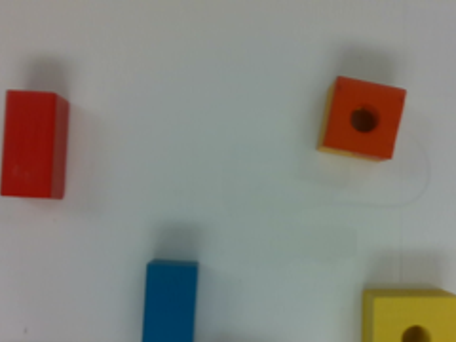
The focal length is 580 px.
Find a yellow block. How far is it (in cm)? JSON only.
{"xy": [411, 325], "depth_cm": 33.7}
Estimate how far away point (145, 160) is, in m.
0.357
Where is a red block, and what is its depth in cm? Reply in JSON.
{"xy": [35, 114], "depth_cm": 32.8}
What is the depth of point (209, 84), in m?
0.356
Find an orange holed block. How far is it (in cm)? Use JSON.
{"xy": [363, 114], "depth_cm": 34.3}
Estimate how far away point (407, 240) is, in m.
0.363
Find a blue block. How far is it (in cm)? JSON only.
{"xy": [171, 293], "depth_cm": 33.3}
